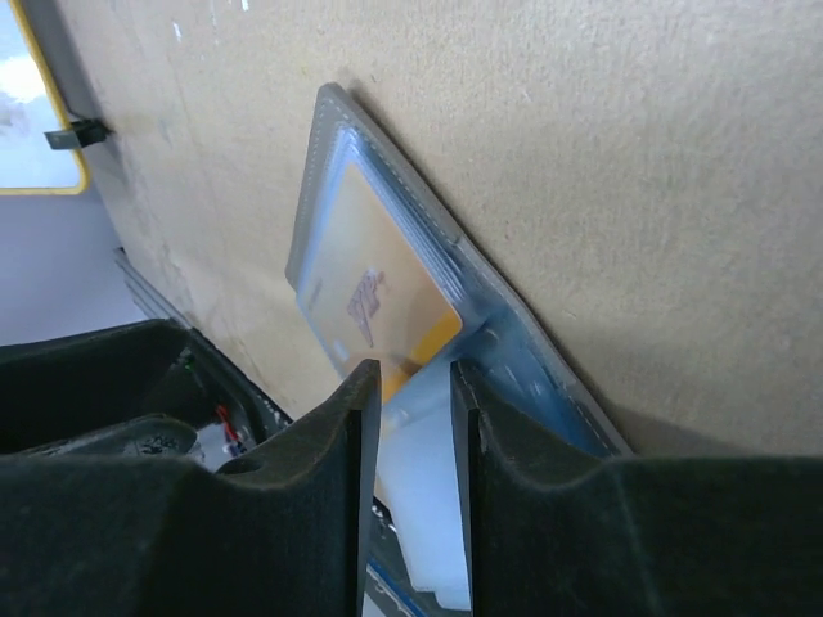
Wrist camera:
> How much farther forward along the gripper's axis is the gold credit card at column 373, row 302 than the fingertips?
Close to 23 millimetres.
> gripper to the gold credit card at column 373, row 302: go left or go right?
That's left.
